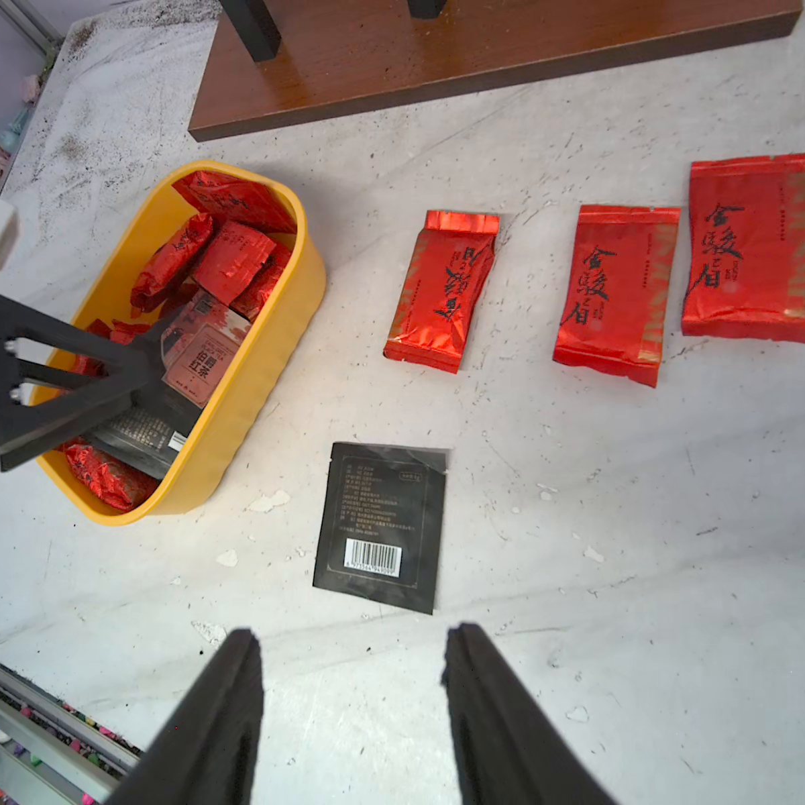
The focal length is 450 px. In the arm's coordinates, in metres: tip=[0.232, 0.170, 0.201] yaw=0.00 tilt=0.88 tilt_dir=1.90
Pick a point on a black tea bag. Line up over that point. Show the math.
Black tea bag: at (386, 484)
Where the gripper would land: (470, 603)
Gap right in the image ≈ -0.047 m
Gap up in the image ≈ 0.064 m
Image right, in the arm's axes = (cos(yaw), sin(yaw)) = (cos(0.00), sin(0.00)) = (1.000, 0.000)
Image up, in the arm's axes = (-sin(yaw), cos(yaw)) = (0.000, 1.000)
Move = gap right × image right + gap up × image up = -0.047 × (1.000, 0.000) + 0.064 × (0.000, 1.000) = (-0.047, 0.064) m
New position = tip + move = (0.232, 0.170) + (-0.047, 0.064) = (0.185, 0.234) m
Distance to move = √((-0.047)² + 0.064²) = 0.079 m
Already lined up (within 0.02 m)? 0.079 ≥ 0.02, so no
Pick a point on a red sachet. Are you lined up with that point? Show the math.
Red sachet: at (748, 196)
Where the gripper would land: (470, 603)
Gap right in the image ≈ 0.172 m
Gap up in the image ≈ 0.201 m
Image right, in the arm's axes = (cos(yaw), sin(yaw)) = (cos(0.00), sin(0.00)) = (1.000, 0.000)
Image up, in the arm's axes = (-sin(yaw), cos(yaw)) = (0.000, 1.000)
Move = gap right × image right + gap up × image up = 0.172 × (1.000, 0.000) + 0.201 × (0.000, 1.000) = (0.172, 0.201) m
New position = tip + move = (0.232, 0.170) + (0.172, 0.201) = (0.404, 0.371) m
Distance to move = √(0.172² + 0.201²) = 0.265 m
Lined up (within 0.02 m)? 0.265 ≥ 0.02, so no
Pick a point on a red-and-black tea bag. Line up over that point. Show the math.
Red-and-black tea bag: at (453, 255)
Where the gripper would land: (470, 603)
Gap right in the image ≈ 0.009 m (measured in the arm's xy plane; from this camera angle, the point appears left of the landing spot)
Gap up in the image ≈ 0.202 m
Image right, in the arm's axes = (cos(yaw), sin(yaw)) = (cos(0.00), sin(0.00)) = (1.000, 0.000)
Image up, in the arm's axes = (-sin(yaw), cos(yaw)) = (0.000, 1.000)
Move = gap right × image right + gap up × image up = 0.009 × (1.000, 0.000) + 0.202 × (0.000, 1.000) = (0.009, 0.202) m
New position = tip + move = (0.232, 0.170) + (0.009, 0.202) = (0.241, 0.372) m
Distance to move = √(0.009² + 0.202²) = 0.202 m
Already lined up (within 0.02 m)? 0.202 ≥ 0.02, so no
